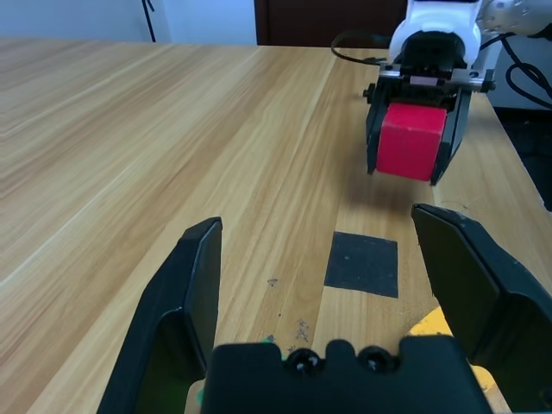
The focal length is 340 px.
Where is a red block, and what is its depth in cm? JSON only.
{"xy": [412, 128], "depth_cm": 22.7}
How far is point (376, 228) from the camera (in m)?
0.275
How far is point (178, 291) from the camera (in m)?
0.080
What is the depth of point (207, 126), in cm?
42.4
